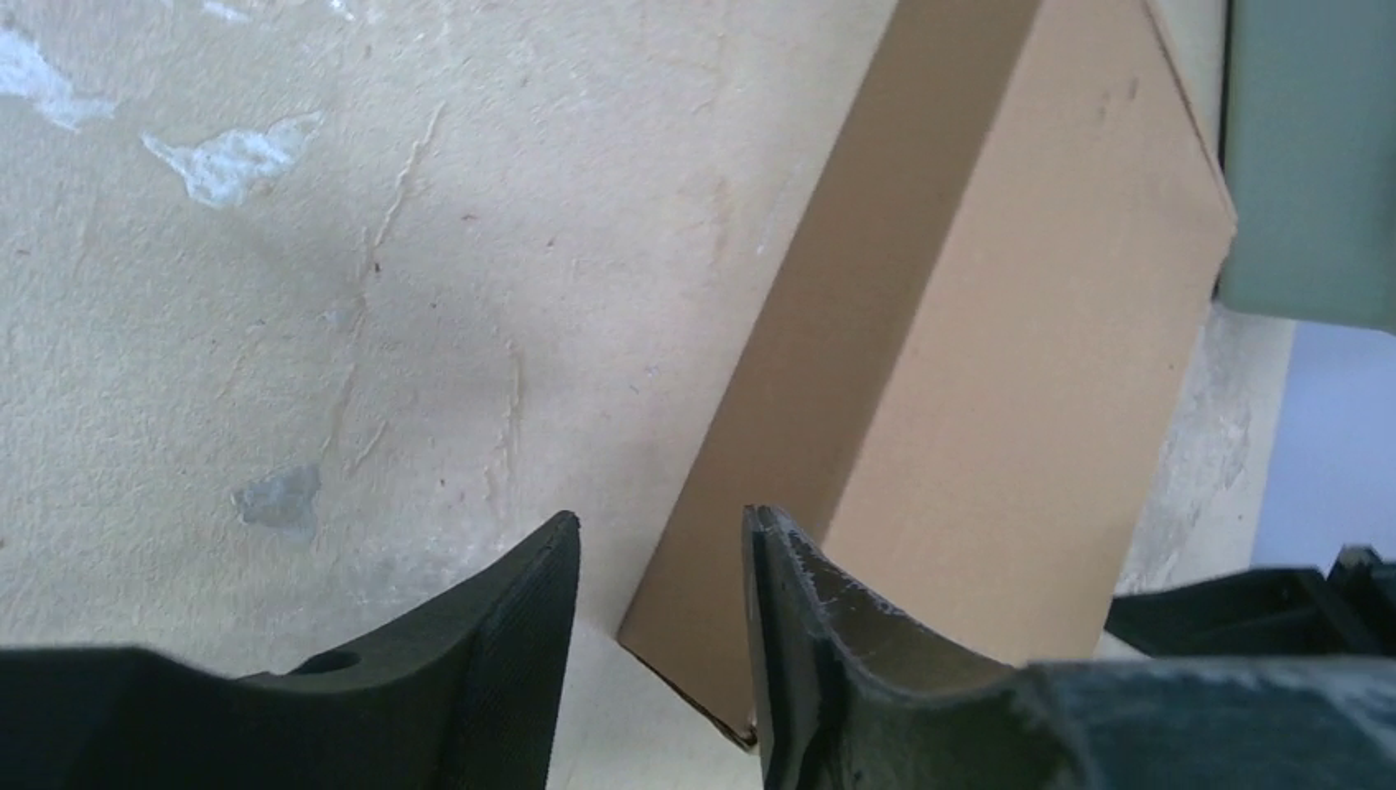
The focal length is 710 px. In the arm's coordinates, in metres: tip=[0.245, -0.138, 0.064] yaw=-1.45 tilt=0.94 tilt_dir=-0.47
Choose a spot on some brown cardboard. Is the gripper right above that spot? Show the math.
Brown cardboard: pixel (947, 407)
Spot straight below the gripper: (555, 472)
Error right in the picture ~ 0.087 m
Error up in the picture ~ 0.019 m
Picture right, in the arm's axes = (cos(yaw), sin(yaw)) = (cos(-1.45), sin(-1.45)) = (0.121, -0.993)
Picture up, in the arm's axes = (-sin(yaw), cos(yaw)) = (0.993, 0.121)
Move = error right * picture right + error up * picture up = 0.087 * (0.121, -0.993) + 0.019 * (0.993, 0.121) = (0.029, -0.084) m
New position = tip + move = (0.245, -0.138) + (0.029, -0.084) = (0.274, -0.222) m
Distance to move = sqrt(0.029**2 + (-0.084)**2) = 0.089 m
Lined up (within 0.02 m)? 0.089 >= 0.02, so no
